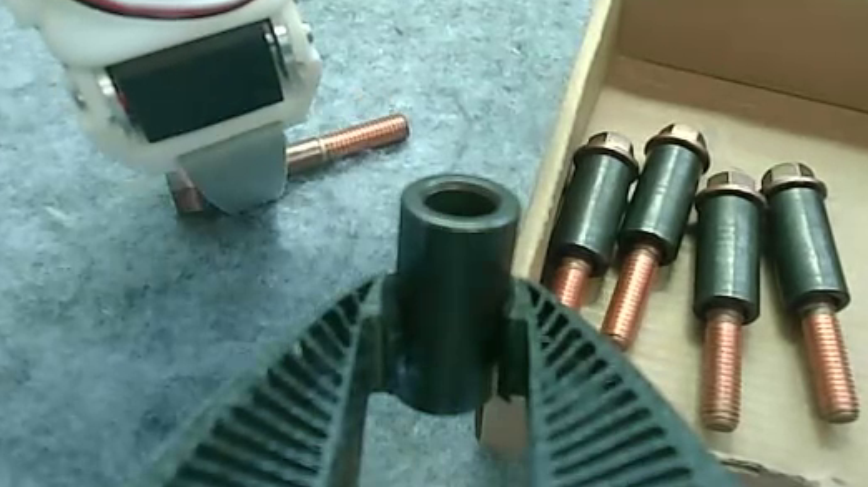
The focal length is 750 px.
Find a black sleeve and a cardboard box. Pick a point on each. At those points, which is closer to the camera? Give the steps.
Black sleeve: pixel (456, 238), depth ≈ 11.5 cm
Cardboard box: pixel (767, 30), depth ≈ 25.2 cm
Depths: 11.5 < 25.2
Closer to the camera: black sleeve
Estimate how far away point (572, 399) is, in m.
0.097
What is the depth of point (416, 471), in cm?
18.8
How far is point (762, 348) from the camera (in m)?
0.211
